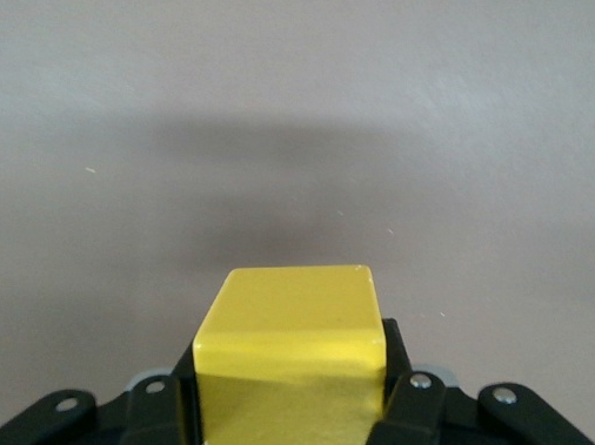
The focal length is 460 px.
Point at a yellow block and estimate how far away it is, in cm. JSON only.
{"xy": [288, 343], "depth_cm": 12.5}
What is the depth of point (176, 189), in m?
0.375
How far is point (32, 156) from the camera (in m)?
0.383
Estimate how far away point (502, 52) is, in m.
0.338
